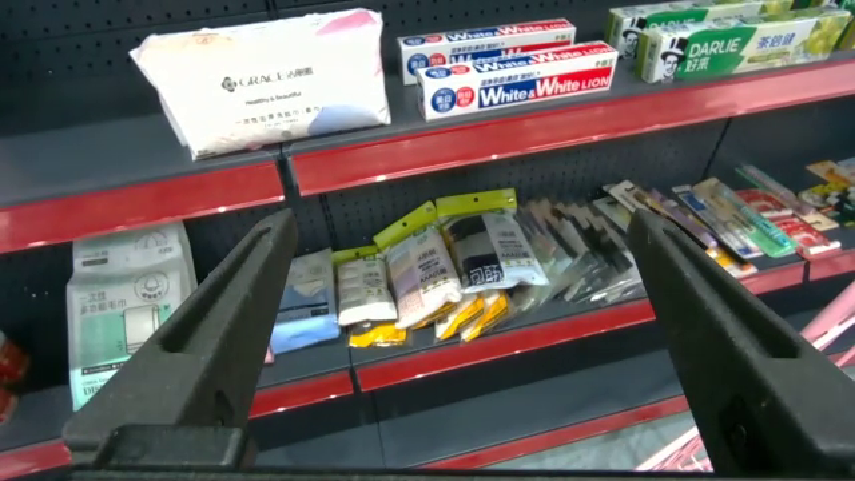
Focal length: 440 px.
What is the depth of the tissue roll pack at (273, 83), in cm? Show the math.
Actual span ~ 19.9 cm
Endpoints: (161, 98), (382, 70)
Span in pixels = sqrt((382 - 161)**2 + (98 - 70)**2) = 223 px
Depth = focal length * actual span / span in pixels = 440 * 19.9 / 223 = 39.3 cm
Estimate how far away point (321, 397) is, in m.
0.746
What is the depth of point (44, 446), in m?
0.684
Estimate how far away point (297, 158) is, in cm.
44.0
